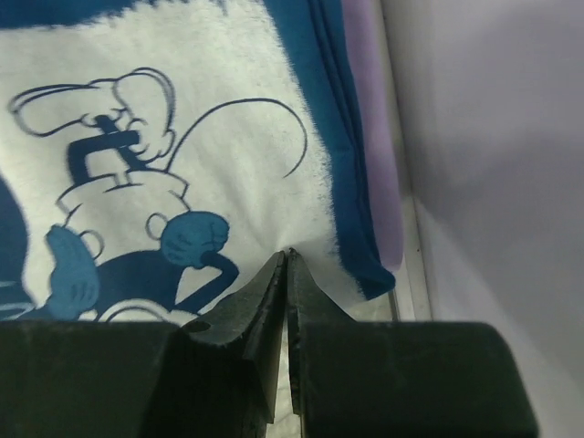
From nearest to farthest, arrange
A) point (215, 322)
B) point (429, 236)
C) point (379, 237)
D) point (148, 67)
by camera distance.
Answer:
point (215, 322), point (148, 67), point (379, 237), point (429, 236)

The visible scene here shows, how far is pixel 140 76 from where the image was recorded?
0.127 metres

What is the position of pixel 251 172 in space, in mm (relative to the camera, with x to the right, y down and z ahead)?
(-19, -17, 140)

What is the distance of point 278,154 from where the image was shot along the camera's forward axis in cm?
14.1

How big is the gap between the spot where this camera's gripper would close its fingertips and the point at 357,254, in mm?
30

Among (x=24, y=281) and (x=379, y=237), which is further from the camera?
(x=379, y=237)

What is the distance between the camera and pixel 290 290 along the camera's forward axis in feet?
0.336

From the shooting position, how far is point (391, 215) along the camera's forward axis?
0.163 metres

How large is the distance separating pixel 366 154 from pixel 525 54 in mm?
66

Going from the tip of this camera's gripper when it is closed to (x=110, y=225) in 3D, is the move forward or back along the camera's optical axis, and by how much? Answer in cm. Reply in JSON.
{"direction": "back", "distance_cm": 2.0}

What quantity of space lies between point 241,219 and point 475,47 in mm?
103

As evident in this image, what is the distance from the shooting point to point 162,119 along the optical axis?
0.130 meters

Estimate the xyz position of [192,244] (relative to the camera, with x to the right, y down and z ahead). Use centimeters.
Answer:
(-4.1, 1.0, 13.8)

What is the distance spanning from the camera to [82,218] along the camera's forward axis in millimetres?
126

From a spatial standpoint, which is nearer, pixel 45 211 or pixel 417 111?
pixel 45 211

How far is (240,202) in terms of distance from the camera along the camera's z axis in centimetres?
14.1

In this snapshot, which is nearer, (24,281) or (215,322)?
(215,322)

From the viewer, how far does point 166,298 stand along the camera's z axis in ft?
0.455

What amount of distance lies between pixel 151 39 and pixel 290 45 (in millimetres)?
49

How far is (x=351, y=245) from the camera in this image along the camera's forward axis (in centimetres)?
15.0

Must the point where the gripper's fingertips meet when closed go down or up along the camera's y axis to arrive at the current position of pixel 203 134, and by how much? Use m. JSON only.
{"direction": "up", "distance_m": 0.049}

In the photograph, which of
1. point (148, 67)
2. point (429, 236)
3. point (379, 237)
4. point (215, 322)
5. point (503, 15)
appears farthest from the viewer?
point (429, 236)

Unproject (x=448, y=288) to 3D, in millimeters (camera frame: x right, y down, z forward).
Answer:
(77, 37, 185)

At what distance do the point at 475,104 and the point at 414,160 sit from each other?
0.178 feet

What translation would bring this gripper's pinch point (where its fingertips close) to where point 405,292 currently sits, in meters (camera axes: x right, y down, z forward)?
(0.065, 0.024, 0.050)

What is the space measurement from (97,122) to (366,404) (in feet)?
0.431

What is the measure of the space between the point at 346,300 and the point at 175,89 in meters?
0.110
